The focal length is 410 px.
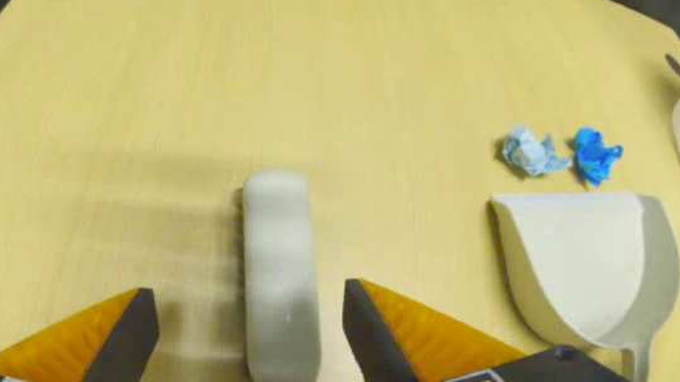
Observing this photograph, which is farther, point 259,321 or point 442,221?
point 442,221

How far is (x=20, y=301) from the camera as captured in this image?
0.21 meters

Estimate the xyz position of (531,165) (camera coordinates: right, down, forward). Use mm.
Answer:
(173, -17, 332)

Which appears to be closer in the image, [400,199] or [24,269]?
[24,269]

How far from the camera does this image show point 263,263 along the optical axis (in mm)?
224

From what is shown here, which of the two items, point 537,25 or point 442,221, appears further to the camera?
point 537,25

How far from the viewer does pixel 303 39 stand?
0.37 m

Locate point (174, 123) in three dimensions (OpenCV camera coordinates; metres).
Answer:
(-0.132, -0.060, 0.296)

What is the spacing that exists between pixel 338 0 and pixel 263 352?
398 millimetres

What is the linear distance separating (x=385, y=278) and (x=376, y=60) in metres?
0.23

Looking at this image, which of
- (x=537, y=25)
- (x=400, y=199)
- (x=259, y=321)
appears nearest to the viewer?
(x=259, y=321)

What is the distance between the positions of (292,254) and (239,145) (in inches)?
4.78

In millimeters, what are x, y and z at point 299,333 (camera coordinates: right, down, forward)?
(-17, 89, 207)

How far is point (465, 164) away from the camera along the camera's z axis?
13.85 inches

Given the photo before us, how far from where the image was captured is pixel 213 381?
0.755 ft

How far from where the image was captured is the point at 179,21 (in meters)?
0.34

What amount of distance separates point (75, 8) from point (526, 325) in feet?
1.86

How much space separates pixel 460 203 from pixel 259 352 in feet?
0.70

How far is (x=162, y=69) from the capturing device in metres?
0.31

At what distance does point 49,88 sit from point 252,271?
26.1 centimetres

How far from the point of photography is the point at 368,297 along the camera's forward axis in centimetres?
14.9

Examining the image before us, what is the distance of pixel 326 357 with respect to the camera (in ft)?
0.84

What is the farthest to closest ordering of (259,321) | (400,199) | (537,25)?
(537,25), (400,199), (259,321)
